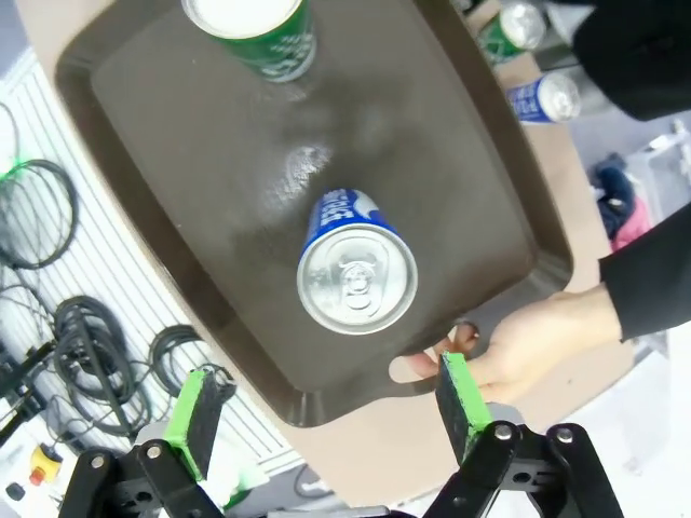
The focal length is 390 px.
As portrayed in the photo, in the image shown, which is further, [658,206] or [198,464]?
[658,206]

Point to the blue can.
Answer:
(356, 276)

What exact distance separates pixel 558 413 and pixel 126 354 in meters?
0.832

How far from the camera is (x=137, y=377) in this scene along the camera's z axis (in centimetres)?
70.1

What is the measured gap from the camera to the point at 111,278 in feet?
2.134

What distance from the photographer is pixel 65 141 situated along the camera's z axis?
1.866 feet

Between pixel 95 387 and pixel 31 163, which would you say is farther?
pixel 95 387

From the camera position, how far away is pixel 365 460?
603 mm

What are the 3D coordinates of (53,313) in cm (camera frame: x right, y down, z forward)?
(-61.6, 9.5, 66.0)

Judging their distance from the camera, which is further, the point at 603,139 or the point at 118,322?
the point at 603,139

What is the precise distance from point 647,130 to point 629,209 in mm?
439

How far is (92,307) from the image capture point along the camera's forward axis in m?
0.649

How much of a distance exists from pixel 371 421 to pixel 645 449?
1465mm

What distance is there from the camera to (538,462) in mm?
90

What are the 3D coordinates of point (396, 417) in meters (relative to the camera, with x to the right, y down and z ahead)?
(0.079, 0.232, 0.578)

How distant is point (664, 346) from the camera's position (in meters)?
0.750

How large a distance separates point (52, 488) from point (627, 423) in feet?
7.073

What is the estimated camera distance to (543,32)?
0.310 meters
